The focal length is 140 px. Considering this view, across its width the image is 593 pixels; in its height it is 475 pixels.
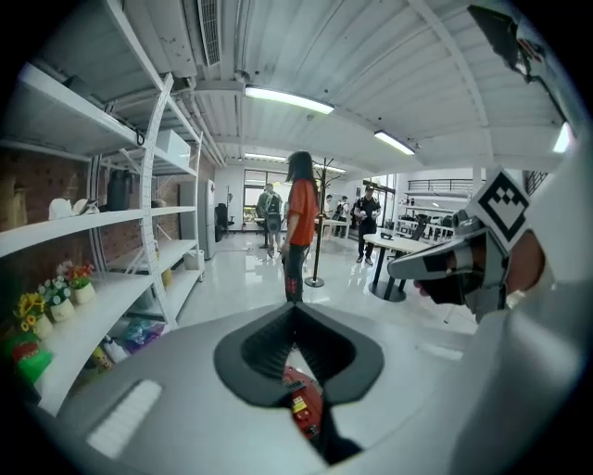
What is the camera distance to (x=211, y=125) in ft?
7.63

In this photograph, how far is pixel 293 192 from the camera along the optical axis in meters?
1.04

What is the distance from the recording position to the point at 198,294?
4.557ft

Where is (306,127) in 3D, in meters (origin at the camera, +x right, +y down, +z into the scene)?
(0.222, -2.386, 2.560)

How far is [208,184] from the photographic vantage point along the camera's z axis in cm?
209.4

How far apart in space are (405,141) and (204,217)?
4.49m

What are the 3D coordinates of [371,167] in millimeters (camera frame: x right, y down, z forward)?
(2633, -2471, 4258)

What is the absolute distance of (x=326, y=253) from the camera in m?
3.36

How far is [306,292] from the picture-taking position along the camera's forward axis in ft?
5.57

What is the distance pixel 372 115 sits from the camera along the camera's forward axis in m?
1.83

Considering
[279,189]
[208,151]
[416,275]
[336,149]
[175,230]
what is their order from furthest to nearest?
[279,189]
[336,149]
[208,151]
[175,230]
[416,275]

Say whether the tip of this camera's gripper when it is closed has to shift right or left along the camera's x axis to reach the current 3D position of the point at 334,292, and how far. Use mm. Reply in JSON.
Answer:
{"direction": "right", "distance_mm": 499}

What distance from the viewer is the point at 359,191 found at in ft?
16.25

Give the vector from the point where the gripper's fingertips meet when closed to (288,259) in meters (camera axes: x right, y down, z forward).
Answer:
(-0.072, 0.133, 1.085)

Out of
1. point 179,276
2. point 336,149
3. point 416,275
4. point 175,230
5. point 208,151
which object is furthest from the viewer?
point 336,149

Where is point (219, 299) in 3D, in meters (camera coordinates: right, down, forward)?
(-0.863, 0.691, 1.384)

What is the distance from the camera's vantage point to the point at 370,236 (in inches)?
71.90

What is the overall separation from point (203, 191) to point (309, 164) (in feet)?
6.53

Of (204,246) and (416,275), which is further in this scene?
(204,246)

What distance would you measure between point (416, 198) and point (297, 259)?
14.650 ft

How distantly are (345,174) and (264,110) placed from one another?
357.9cm

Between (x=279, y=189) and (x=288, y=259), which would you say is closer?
(x=288, y=259)

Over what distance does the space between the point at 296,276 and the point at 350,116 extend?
268.9cm

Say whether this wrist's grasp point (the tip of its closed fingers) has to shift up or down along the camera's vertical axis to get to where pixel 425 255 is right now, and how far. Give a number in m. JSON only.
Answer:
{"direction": "up", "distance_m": 0.034}

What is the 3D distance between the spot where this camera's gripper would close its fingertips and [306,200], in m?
1.02

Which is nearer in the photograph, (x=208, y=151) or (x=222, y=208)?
(x=208, y=151)

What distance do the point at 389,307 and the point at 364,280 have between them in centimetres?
69.7
